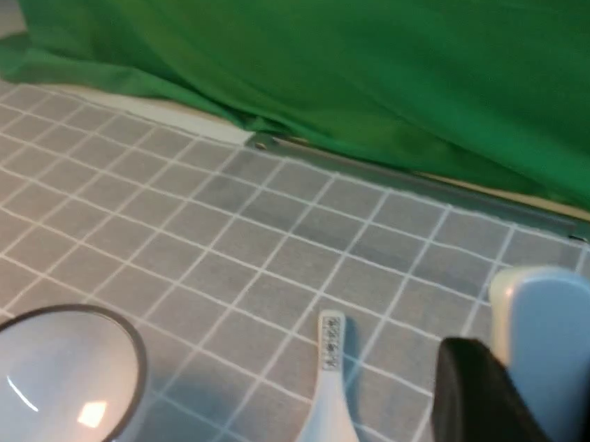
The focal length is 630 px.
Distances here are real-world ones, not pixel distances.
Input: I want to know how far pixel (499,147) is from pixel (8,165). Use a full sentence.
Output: The distance from pixel (499,147) to pixel (8,165) is 42.7 cm.
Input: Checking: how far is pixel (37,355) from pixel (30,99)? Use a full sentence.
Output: Measured in 3D, the distance from pixel (37,355) to pixel (30,99) is 38.0 cm.
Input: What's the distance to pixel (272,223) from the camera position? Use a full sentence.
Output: In camera coordinates, pixel (272,223) has a depth of 49.0 cm.
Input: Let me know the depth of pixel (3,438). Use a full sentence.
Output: Pixel (3,438) lies at roughly 34.4 cm from the camera.
